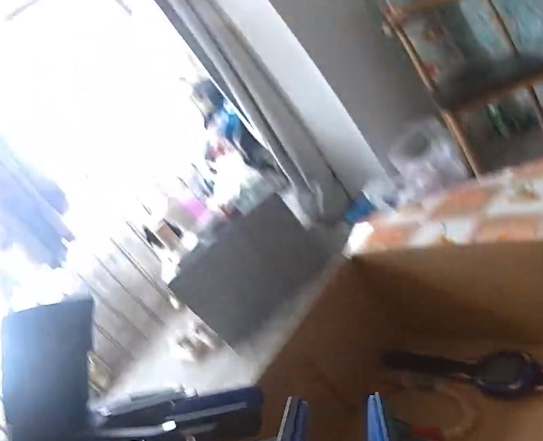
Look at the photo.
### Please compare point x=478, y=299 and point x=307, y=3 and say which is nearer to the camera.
Point x=478, y=299

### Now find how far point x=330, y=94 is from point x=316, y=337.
~1.46 m

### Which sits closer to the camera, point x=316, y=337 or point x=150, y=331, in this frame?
Point x=316, y=337

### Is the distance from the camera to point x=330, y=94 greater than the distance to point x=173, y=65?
No

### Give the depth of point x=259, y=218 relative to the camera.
~1.55 m

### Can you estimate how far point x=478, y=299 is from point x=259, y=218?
~1.27 m

